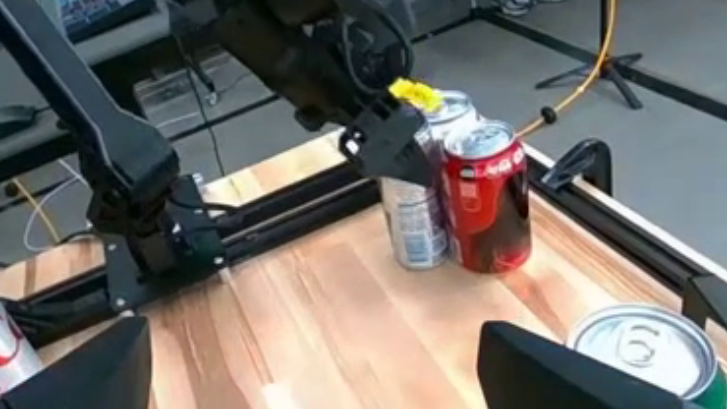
Would a stick that only spans the distance from the camera to the red can near [484, 154] be long enough to touch the green can near [641, 339] from the camera? Answer in JSON.
=> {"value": "yes"}
If I flick the red can near [484, 154] sideways toward whichever left-or-right border of the image is farthest, does it go left or right? Answer in JSON.
=> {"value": "left"}
